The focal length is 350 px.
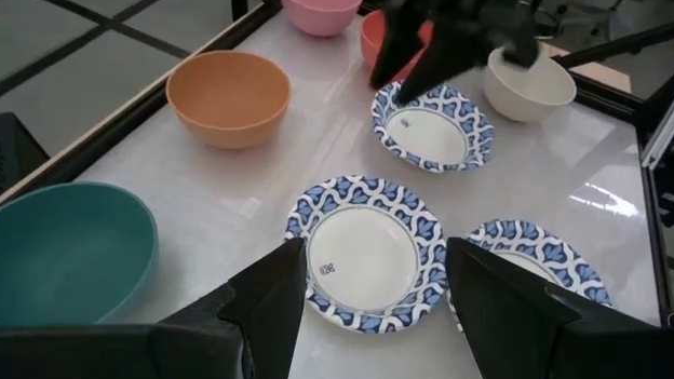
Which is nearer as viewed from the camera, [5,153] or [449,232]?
[449,232]

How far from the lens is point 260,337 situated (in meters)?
0.067

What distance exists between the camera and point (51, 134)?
57.95 inches

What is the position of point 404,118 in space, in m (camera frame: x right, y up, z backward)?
(0.111, 0.117, -0.576)

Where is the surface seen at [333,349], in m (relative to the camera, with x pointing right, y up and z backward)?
(-0.004, -0.163, -0.354)

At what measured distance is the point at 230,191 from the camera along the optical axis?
0.447 meters

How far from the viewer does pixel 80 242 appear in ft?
1.170

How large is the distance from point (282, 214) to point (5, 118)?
0.765 m

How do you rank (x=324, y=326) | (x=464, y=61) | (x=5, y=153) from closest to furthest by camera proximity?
(x=464, y=61)
(x=324, y=326)
(x=5, y=153)

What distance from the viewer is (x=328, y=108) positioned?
567mm

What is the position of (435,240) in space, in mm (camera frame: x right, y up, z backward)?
(116, -59, -406)

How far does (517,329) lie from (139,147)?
499mm

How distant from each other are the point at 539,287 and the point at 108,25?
250.1 centimetres

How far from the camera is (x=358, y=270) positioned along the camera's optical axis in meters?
0.407

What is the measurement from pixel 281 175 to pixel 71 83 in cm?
174.6

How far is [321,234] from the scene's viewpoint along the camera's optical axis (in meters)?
0.429

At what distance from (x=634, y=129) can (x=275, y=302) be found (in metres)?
0.848

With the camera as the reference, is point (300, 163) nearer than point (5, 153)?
Yes

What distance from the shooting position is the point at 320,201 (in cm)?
42.3

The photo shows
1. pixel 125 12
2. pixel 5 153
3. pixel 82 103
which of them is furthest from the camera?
pixel 125 12

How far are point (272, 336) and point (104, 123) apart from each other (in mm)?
494

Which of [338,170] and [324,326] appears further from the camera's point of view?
[338,170]

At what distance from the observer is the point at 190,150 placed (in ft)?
1.551
